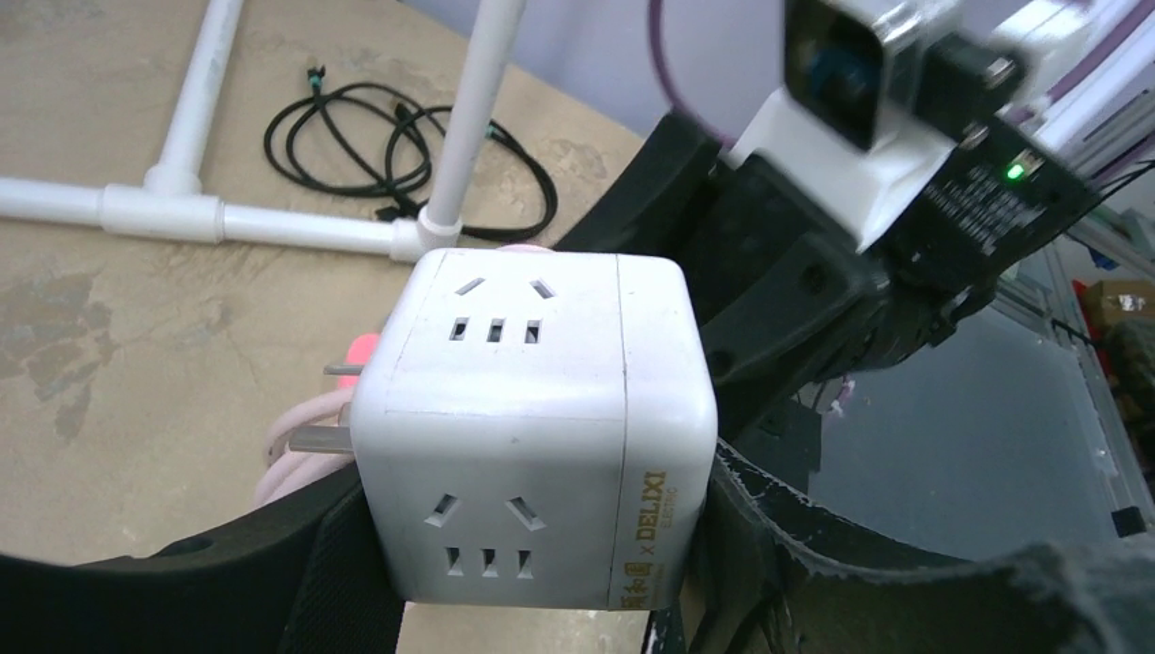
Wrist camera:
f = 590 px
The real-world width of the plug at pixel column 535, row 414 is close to 6 cm.
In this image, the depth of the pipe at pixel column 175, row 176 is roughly 41 cm.
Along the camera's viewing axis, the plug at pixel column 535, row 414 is 9 cm out.
